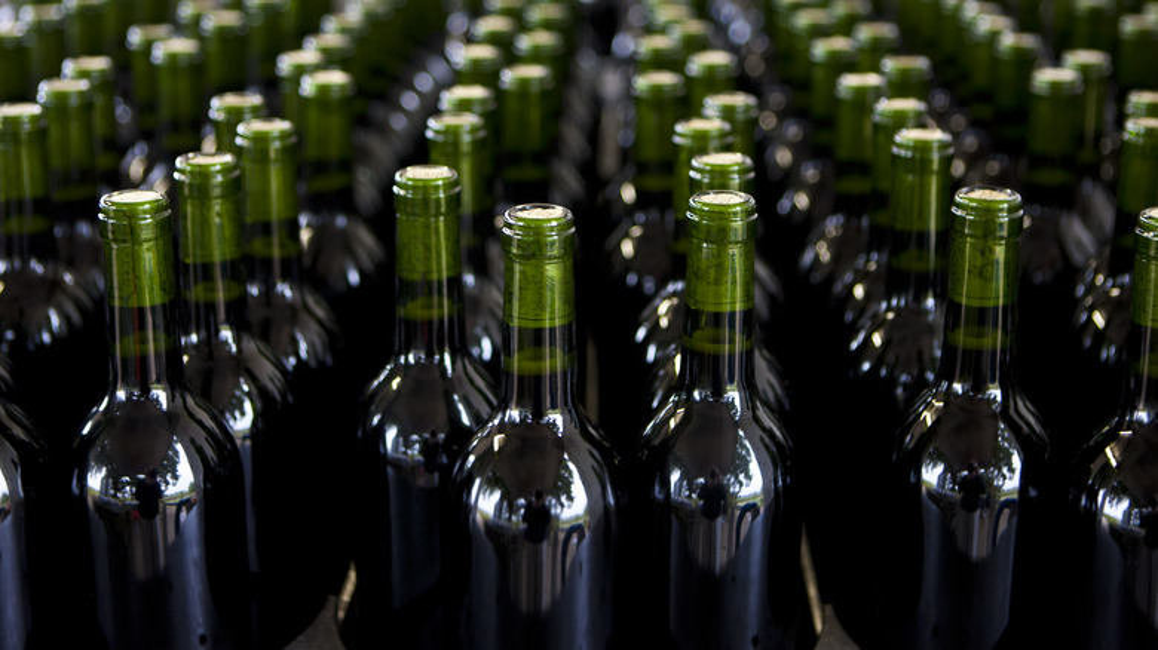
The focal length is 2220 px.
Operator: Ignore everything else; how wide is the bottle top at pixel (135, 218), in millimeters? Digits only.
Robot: 30
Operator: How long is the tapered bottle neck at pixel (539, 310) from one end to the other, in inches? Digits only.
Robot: 3.4
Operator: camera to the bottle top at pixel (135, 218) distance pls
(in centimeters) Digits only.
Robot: 92.2
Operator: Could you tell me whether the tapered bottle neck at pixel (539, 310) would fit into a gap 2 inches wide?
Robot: Yes
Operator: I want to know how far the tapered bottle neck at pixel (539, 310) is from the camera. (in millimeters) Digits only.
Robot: 919
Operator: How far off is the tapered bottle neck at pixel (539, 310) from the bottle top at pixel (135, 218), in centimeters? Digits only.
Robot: 17.2
